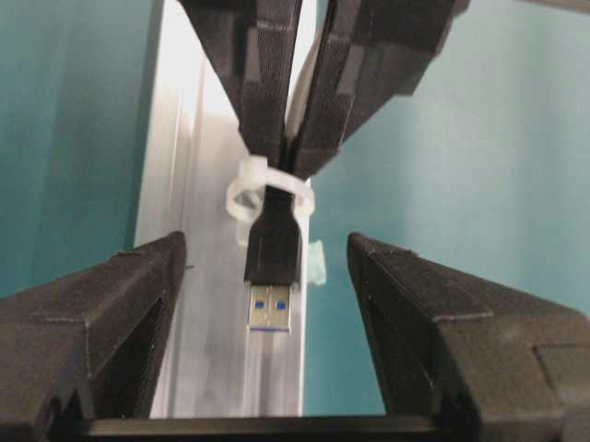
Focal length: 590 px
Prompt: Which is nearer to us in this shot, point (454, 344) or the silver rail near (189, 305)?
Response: point (454, 344)

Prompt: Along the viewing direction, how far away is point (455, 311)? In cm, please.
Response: 8.7 cm

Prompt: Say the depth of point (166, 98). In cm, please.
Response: 22.7 cm

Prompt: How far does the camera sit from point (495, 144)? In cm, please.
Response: 24.6 cm

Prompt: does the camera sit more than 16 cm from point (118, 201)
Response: yep

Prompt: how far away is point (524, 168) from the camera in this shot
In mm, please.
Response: 243 mm

